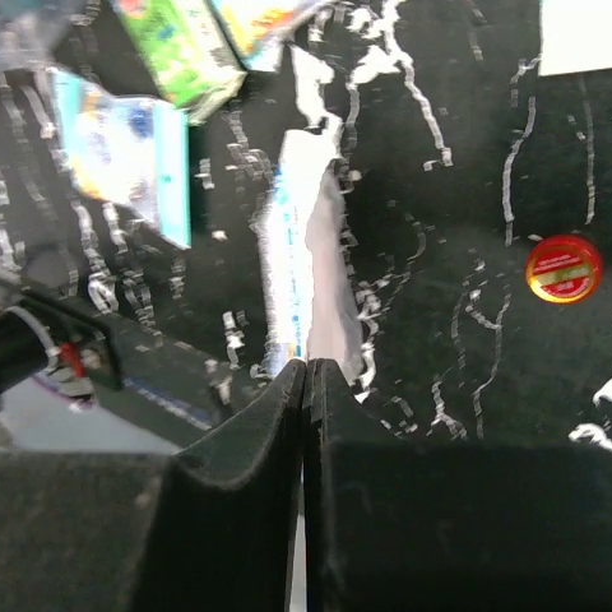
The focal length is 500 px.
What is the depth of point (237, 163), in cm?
25.0
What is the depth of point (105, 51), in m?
0.262
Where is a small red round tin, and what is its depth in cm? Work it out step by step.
Pixel: (564, 268)
Edges: (564, 235), (564, 304)
Size in pixels = 304 - 235 = 69 px
True size ~ 2.6 cm
Distance from the camera = focal length * true size / size in pixels = 500 * 2.6 / 69 = 18.8 cm
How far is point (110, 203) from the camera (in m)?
0.323
